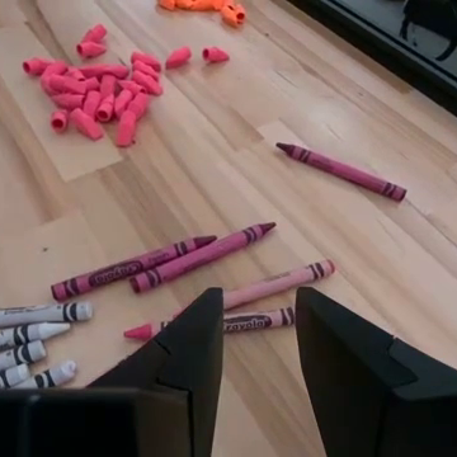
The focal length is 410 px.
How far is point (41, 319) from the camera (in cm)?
19.9
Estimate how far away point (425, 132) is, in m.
0.32
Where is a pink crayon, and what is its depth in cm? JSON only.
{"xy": [301, 154], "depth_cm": 28.2}
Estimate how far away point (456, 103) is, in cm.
33.1
